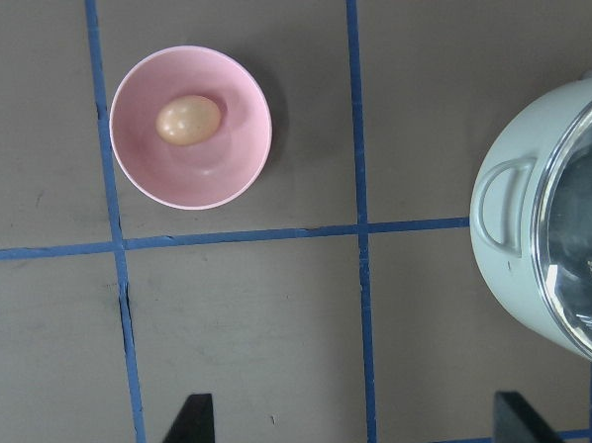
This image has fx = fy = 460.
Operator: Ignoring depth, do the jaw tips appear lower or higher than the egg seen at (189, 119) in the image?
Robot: Lower
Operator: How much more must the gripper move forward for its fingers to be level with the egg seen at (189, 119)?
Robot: Approx. 26 centimetres
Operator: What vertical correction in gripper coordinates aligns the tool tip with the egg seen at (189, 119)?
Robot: 14 centimetres up
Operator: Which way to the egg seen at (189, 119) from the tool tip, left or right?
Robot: Left
